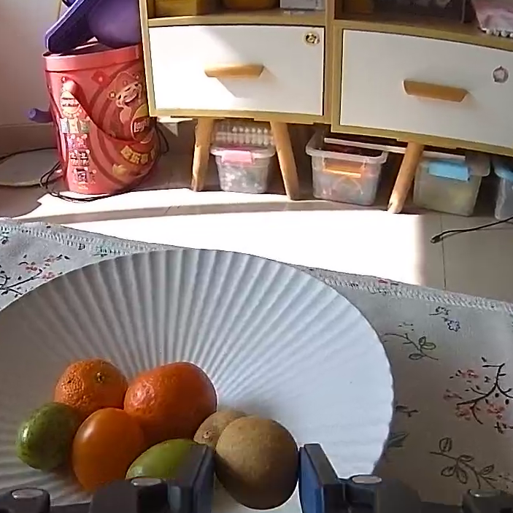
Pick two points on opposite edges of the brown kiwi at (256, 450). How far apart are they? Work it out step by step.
Physical span: about 2.4 cm
Edge pixels: (256, 416), (256, 509)
Apparent span = 509 - 416 = 93 px
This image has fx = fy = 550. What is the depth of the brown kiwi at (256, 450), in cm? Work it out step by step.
Distance from the camera = focal length * physical span / apparent span = 550 * 2.4 / 93 = 14.2 cm
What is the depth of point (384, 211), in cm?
112.8
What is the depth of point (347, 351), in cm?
25.0
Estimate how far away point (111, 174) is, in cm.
120.5
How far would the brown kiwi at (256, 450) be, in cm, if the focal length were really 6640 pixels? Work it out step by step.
Distance from the camera = focal length * physical span / apparent span = 6640 * 2.4 / 93 = 171.4 cm
